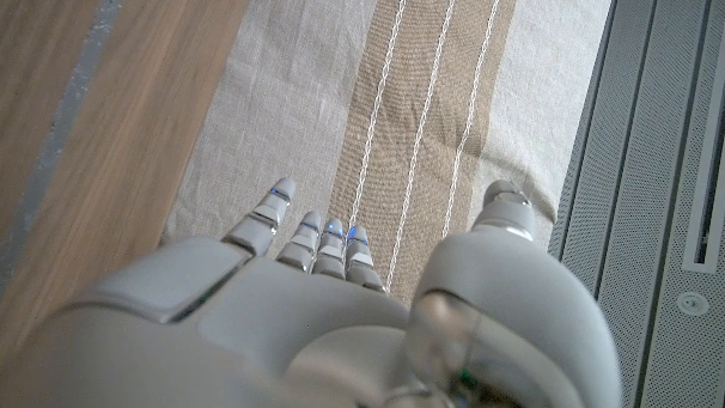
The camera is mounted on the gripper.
> how far between pixel (151, 175) and pixel (146, 22)
Measure in centimetres. Digits only.
17.7
> how far between pixel (113, 123) and pixel (521, 87)
Measure in centimetres. Digits only.
77.0
> how far between pixel (572, 85) and pixel (327, 180)
Measure in centimetres. Digits only.
69.3
> Depth estimate for pixel (521, 87), please. Measure in centimetres. Digits only.
65.3
